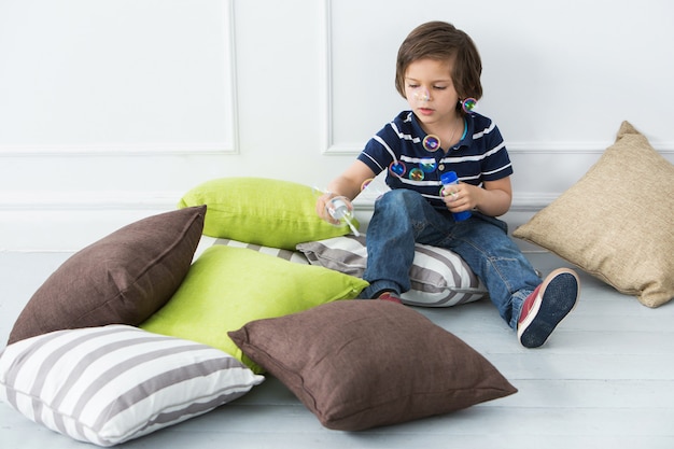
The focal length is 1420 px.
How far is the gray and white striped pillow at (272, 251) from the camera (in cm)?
346.8
